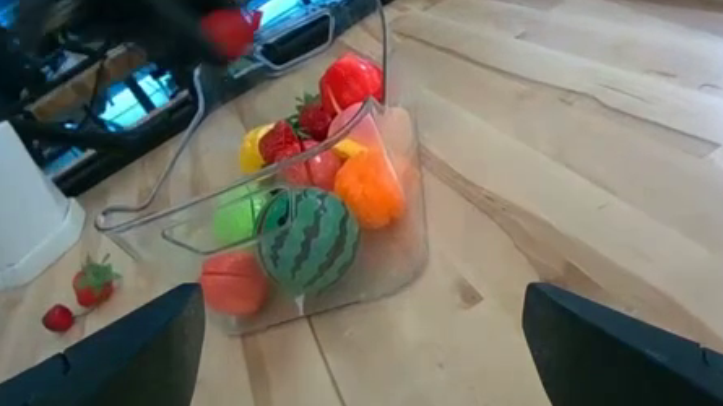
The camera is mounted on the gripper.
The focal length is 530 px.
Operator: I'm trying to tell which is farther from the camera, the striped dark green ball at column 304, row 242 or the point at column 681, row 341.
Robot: The striped dark green ball at column 304, row 242
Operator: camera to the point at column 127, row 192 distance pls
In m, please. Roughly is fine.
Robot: ~0.62 m
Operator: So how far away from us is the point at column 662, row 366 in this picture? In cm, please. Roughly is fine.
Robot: ~7 cm
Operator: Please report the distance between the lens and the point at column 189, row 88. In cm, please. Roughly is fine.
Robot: ~75 cm
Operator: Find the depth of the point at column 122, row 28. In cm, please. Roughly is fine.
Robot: ~31 cm
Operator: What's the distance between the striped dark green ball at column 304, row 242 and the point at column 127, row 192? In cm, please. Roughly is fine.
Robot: ~42 cm
